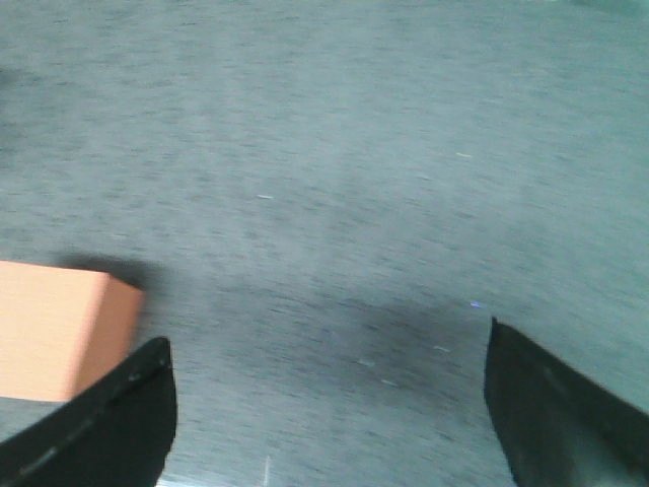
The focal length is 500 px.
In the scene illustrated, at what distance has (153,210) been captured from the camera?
309 millimetres

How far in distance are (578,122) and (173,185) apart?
27.7 centimetres

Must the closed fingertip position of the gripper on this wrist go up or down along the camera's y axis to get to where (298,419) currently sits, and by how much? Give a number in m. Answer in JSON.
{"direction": "down", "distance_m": 0.073}

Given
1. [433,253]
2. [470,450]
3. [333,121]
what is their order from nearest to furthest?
[470,450] → [433,253] → [333,121]

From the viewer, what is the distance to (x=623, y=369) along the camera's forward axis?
30.1cm

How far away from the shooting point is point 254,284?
30.0cm

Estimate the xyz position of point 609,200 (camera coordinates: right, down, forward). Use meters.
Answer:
(0.191, -0.021, 0.333)

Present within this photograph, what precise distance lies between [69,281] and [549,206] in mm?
285

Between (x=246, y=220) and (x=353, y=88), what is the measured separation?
11.9 centimetres

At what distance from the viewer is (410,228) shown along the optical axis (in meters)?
0.32

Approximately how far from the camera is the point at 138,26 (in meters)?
0.35

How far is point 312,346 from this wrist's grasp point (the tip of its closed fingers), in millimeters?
180

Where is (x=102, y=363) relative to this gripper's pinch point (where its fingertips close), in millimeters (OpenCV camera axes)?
(-111, 33, 133)

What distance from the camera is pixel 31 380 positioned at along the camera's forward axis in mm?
219

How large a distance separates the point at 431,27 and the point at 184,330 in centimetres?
26.8

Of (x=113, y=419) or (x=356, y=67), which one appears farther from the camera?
(x=356, y=67)

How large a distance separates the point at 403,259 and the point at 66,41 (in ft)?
0.88

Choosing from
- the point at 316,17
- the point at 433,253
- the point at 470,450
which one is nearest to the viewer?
the point at 470,450

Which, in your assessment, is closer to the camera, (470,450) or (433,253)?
(470,450)

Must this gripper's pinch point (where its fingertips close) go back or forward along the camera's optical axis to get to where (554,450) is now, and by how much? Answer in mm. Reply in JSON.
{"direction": "back", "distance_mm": 31}

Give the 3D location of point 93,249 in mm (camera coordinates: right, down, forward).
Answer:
(-136, 10, 300)

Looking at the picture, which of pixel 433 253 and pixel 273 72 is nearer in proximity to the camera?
pixel 433 253

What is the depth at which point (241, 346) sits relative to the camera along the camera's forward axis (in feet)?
0.95

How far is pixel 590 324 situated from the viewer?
0.31m

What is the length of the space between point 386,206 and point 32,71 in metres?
0.25

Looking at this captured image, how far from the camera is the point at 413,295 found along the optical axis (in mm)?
305

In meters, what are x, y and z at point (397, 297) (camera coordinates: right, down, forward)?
(0.046, 0.040, 0.304)
